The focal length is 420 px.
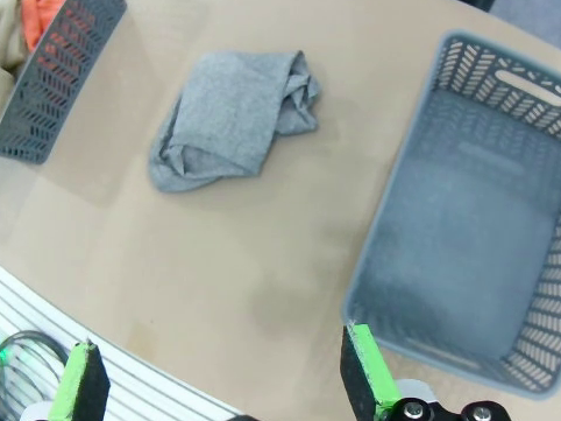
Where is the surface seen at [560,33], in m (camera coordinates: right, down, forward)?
(1.055, -0.705, 1.279)

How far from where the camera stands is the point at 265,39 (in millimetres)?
521

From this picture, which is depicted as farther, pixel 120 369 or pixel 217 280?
pixel 120 369

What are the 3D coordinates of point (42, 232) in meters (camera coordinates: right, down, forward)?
(-0.343, 0.027, 0.546)

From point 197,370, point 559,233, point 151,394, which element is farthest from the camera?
point 151,394

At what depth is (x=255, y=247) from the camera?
1.609 ft

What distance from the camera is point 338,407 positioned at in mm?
453

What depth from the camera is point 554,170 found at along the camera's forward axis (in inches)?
17.13

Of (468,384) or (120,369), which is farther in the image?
(120,369)

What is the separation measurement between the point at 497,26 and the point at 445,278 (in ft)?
1.103

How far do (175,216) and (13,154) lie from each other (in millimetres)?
243

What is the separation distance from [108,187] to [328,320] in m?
0.329

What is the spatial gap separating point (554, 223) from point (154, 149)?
1.623 ft

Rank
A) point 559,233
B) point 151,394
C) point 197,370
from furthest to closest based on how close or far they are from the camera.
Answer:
point 151,394 → point 197,370 → point 559,233

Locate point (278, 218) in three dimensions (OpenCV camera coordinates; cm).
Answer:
(-0.2, 0.9, 49.0)

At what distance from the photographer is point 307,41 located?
51.0 centimetres

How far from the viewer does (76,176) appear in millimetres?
545

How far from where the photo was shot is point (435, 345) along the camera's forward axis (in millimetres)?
416

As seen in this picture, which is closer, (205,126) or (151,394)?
(205,126)

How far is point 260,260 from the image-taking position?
1.600 feet

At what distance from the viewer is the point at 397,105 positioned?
0.481 m

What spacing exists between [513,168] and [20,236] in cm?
67.6

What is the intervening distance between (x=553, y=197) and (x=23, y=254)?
71.7cm
